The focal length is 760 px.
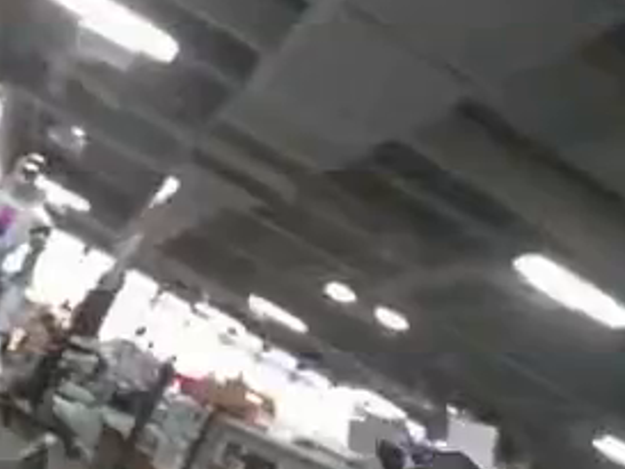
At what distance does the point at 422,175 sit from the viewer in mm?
5962

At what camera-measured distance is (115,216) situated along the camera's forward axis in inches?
289.23

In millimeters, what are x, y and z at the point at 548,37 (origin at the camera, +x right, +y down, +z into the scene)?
(985, -834, 3501)

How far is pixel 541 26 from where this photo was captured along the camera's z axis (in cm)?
345.8

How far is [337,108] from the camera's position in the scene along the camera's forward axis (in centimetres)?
497.0

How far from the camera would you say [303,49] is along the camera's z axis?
14.931ft

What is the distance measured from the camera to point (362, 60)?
14.292 feet

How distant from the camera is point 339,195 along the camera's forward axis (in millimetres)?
6882

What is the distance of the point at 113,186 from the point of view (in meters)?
7.39

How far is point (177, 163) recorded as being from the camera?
748.0 cm
